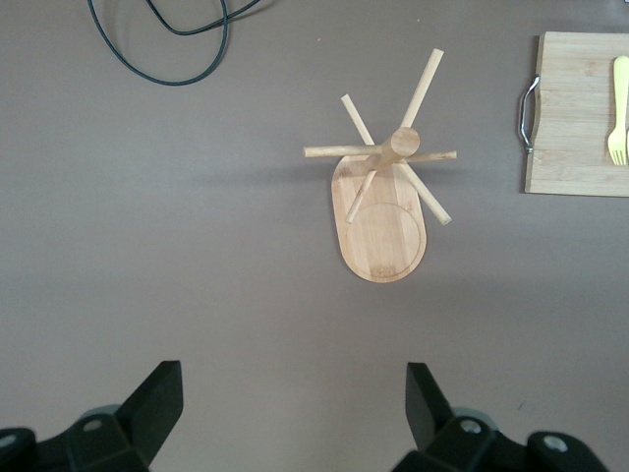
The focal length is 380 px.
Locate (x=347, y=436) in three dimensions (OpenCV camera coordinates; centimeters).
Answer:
(5.2, 33.9, 65.7)

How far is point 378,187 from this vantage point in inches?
23.59

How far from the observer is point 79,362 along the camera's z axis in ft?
2.137

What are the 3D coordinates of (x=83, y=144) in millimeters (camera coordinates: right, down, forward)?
(-380, -155, 612)

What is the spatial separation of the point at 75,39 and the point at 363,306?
0.625 metres

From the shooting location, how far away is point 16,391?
65.9 cm

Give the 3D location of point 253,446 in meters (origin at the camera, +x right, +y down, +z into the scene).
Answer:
(-0.113, 0.362, 0.663)

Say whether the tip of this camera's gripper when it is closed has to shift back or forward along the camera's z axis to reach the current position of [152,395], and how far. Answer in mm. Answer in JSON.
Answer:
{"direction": "back", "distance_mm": 39}

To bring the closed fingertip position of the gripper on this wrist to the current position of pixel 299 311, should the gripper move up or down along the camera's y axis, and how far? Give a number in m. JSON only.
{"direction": "down", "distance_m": 0.056}

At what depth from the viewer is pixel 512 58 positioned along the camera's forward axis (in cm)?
58.4

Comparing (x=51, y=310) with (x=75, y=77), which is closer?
(x=75, y=77)

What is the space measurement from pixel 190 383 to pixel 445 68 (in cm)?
66.6

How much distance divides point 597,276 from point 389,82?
46.2cm

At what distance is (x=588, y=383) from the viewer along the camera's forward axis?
63.7 centimetres

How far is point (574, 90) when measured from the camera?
57.1 cm

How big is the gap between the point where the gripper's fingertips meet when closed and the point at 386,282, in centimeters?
47.8

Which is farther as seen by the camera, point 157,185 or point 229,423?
point 229,423

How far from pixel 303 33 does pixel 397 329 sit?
1.628ft

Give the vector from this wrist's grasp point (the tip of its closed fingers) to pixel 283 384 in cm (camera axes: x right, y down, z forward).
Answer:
(-4.8, 18.5, 48.4)

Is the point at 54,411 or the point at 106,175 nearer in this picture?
the point at 106,175

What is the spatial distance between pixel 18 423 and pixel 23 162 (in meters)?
0.453

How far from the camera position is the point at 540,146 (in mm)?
581

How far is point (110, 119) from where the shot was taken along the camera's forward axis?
60.7cm

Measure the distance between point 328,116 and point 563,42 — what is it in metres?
0.365

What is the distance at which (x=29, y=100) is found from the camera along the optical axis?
0.606m
